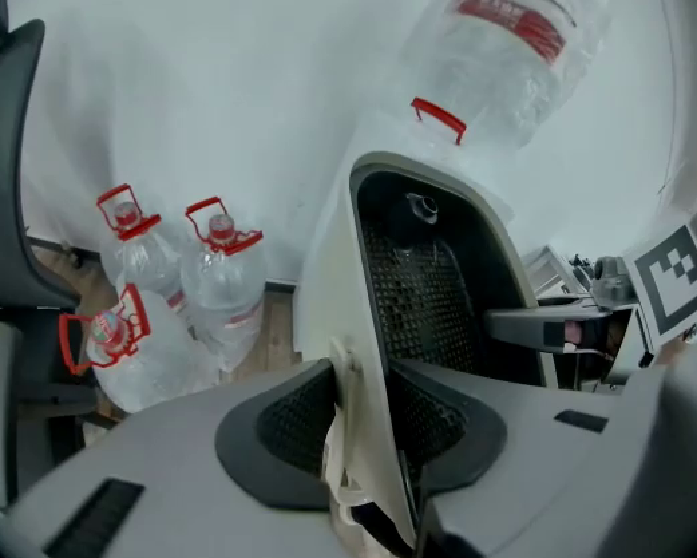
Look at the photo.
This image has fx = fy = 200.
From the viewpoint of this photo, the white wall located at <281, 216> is 58 cm away.
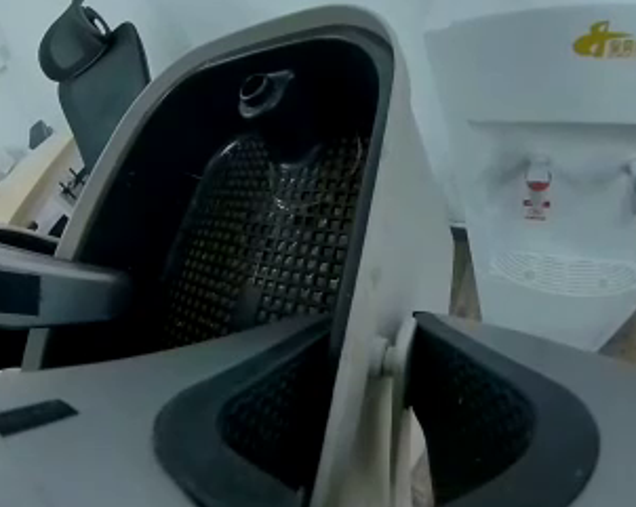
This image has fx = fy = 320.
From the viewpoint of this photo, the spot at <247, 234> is 17 cm away.
